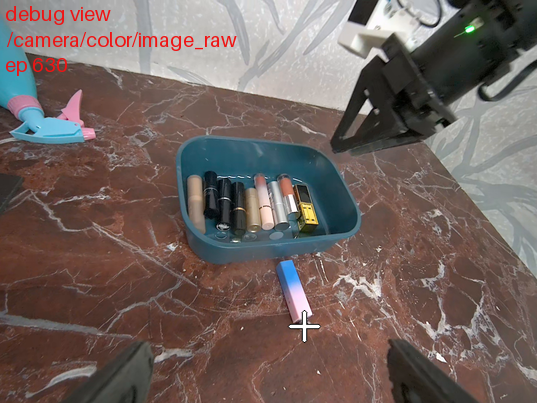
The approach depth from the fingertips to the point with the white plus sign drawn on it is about 14.1 cm.
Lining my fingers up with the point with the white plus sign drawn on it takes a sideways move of 4.4 cm right.
